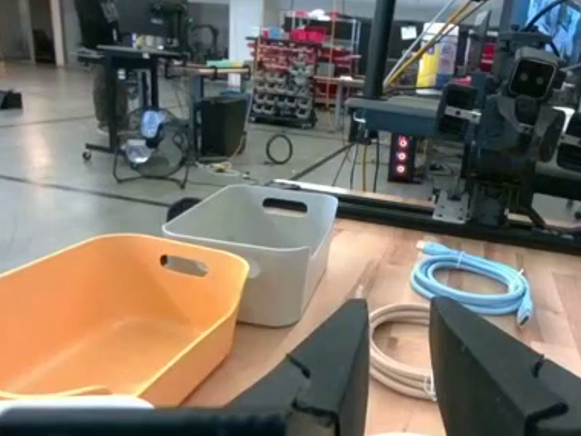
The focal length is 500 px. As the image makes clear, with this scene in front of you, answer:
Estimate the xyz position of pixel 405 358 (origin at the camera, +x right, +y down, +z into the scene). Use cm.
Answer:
(9.7, 11.8, 40.3)

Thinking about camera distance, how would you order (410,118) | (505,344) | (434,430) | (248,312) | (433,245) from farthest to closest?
1. (410,118)
2. (433,245)
3. (248,312)
4. (434,430)
5. (505,344)

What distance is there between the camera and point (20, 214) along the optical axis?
2.76 metres

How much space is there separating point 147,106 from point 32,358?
357.5 centimetres

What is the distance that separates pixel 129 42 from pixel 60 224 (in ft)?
4.80

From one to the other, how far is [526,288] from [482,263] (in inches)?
2.71

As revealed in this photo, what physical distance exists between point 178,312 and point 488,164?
1.478ft

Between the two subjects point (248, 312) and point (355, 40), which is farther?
point (355, 40)

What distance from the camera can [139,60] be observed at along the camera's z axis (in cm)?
357.6

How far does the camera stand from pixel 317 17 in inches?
177.80

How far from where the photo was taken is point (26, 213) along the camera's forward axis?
9.135 ft

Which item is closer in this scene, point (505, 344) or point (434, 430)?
point (505, 344)

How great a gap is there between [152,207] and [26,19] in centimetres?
379.3

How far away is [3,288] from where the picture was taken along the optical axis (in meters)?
0.37

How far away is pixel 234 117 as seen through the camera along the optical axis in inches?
152.60

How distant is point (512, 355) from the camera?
0.07 m

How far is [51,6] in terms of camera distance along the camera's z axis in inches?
215.06

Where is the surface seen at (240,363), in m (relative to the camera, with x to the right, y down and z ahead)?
(-0.038, 0.114, 0.393)

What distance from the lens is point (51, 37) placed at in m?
5.58

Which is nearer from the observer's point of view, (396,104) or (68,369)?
(68,369)

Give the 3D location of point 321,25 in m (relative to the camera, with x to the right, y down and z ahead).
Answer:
(0.302, -1.771, 4.589)

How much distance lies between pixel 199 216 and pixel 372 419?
0.28 m

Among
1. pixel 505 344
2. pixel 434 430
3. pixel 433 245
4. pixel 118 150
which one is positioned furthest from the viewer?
pixel 118 150
